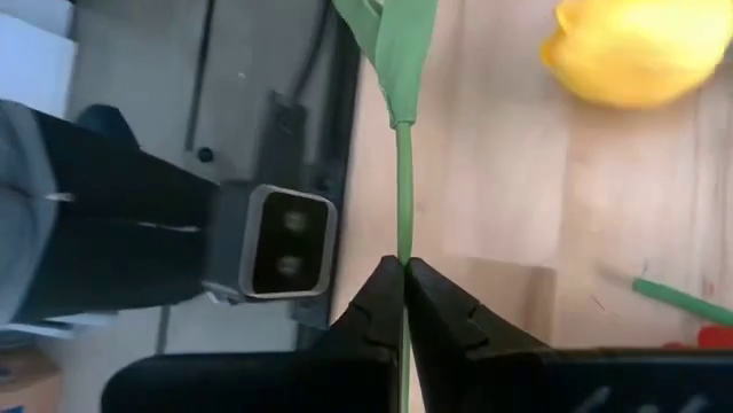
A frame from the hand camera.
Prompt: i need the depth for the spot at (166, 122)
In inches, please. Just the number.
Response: 73.2

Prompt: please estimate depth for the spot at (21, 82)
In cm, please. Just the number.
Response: 233.8

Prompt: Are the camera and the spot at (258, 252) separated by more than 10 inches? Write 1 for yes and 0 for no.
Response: 0

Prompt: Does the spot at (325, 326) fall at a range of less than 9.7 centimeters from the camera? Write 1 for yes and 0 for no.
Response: 0

